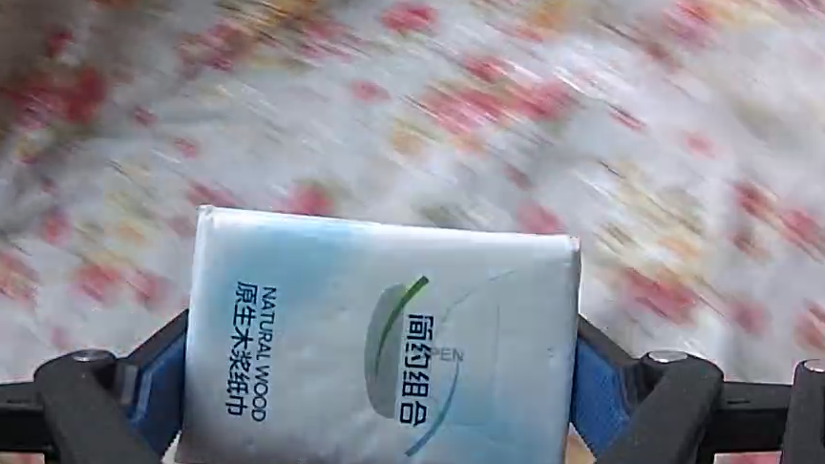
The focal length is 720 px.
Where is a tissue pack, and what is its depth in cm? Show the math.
Position in the image: (350, 352)
Edge pixels: (187, 338), (572, 371)
Size in pixels = sqrt((572 - 187)^2 + (371 - 338)^2) = 386 px
True size ≈ 6.4 cm
Depth = focal length * true size / size in pixels = 720 * 6.4 / 386 = 11.9 cm
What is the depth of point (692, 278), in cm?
22.8
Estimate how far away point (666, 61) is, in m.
0.281
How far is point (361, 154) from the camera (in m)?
0.296
